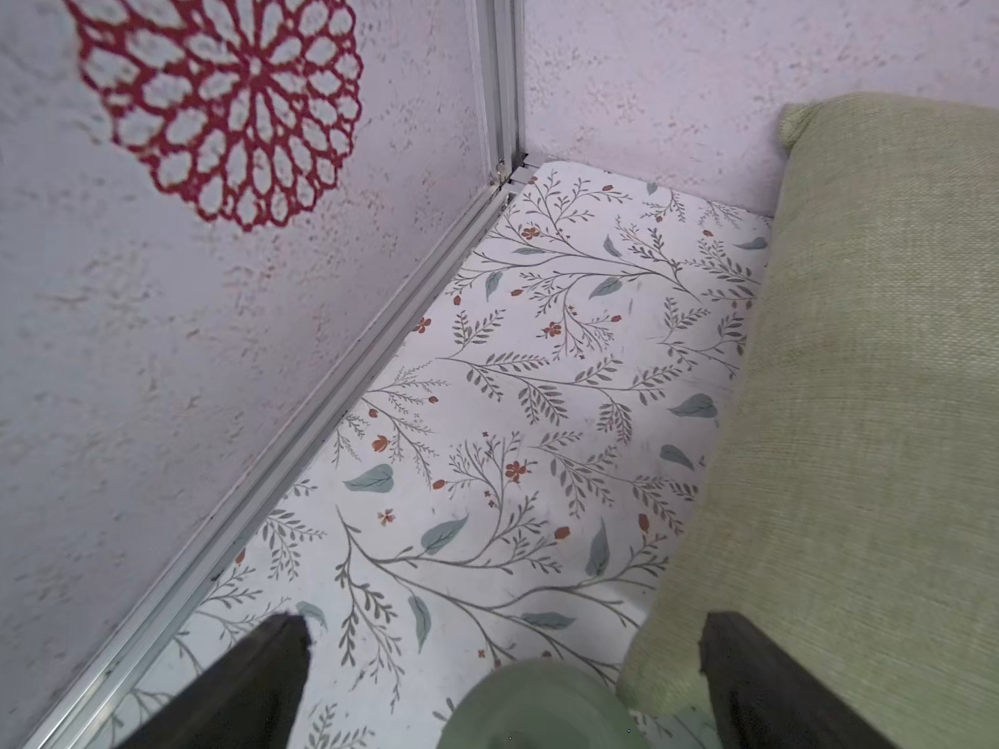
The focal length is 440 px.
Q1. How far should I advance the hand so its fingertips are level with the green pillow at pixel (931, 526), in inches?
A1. 1.8 inches in the pointing direction.

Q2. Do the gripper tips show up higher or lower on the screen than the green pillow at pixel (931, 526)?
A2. In the picture, the gripper tips appear lower than the green pillow at pixel (931, 526).

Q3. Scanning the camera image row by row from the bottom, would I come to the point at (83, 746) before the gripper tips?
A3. Yes.

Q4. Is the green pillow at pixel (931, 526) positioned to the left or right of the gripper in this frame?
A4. For the green pillow at pixel (931, 526), it's right.

